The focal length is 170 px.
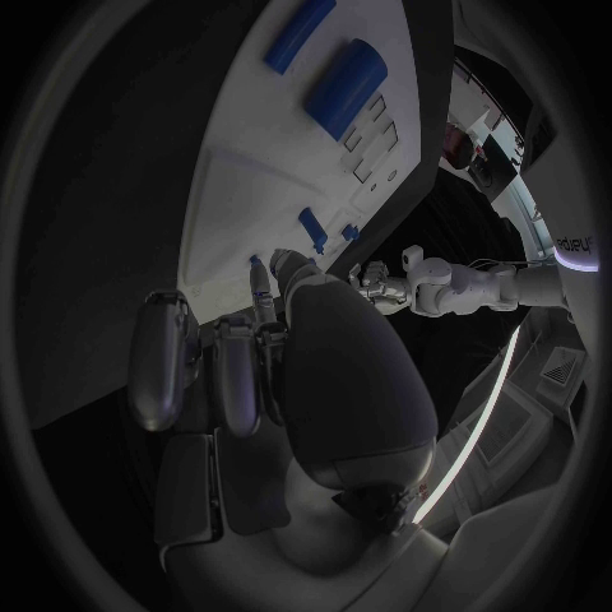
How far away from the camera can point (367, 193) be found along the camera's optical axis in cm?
25.5

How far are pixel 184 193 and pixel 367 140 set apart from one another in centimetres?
17.7

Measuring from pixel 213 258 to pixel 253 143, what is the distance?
0.280 feet

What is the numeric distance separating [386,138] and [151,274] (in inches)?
10.68

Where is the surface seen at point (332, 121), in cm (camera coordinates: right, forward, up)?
(2.0, 8.9, 9.8)

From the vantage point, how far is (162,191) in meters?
0.085

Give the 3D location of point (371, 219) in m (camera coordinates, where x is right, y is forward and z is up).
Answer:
(0.173, 0.386, 0.170)

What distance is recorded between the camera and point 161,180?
0.079 metres

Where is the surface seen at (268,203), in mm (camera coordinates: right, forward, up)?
(-29, 139, 72)

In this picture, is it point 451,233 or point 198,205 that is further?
point 451,233

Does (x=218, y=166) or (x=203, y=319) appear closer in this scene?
(x=218, y=166)

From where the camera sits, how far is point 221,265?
0.513ft

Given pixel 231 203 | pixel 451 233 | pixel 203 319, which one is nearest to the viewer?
pixel 231 203

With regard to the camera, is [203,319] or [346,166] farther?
[203,319]

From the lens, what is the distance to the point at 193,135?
73mm

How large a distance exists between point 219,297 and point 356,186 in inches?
9.32

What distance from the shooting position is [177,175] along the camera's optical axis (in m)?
0.086

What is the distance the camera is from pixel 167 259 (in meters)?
0.127

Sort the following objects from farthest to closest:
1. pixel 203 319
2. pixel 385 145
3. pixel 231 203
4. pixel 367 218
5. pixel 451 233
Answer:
pixel 451 233
pixel 367 218
pixel 203 319
pixel 385 145
pixel 231 203

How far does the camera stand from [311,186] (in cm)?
16.9

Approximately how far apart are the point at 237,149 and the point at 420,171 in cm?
45.6

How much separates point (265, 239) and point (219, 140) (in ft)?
0.316

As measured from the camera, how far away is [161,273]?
131 millimetres
